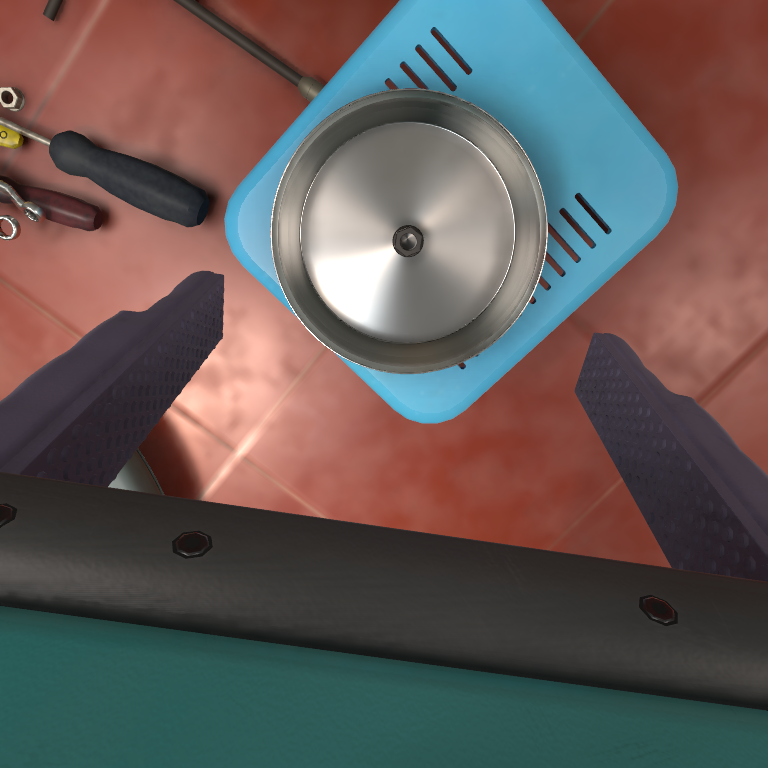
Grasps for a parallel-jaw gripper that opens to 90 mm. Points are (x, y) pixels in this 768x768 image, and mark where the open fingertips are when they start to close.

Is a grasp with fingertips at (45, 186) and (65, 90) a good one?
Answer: No

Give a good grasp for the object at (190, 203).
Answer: [[125, 212], [147, 145]]

